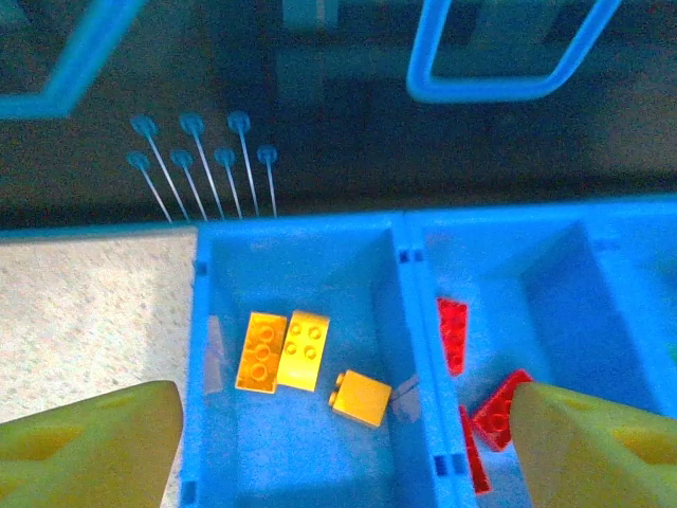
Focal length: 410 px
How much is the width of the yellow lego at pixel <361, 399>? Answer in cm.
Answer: 4.0 cm.
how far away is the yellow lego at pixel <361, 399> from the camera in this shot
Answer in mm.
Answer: 323 mm.
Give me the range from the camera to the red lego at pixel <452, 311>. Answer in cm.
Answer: 37.1 cm.
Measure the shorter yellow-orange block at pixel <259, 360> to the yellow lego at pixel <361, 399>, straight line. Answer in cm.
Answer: 9.0 cm.
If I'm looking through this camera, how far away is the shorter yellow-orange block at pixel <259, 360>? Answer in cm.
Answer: 34.4 cm.
